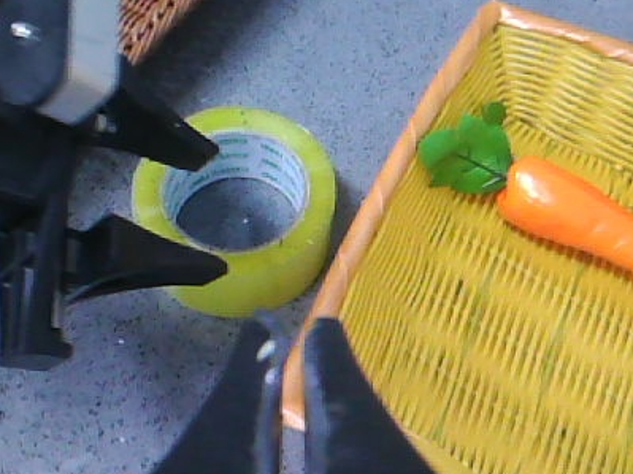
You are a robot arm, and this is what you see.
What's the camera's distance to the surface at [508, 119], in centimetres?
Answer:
around 48.5 centimetres
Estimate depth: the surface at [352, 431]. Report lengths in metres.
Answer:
around 0.085 metres
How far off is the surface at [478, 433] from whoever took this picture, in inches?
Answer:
around 15.6 inches
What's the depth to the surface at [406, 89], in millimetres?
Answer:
around 510 millimetres
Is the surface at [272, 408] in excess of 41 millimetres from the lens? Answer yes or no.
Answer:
yes
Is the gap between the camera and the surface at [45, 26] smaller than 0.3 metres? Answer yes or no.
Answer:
yes
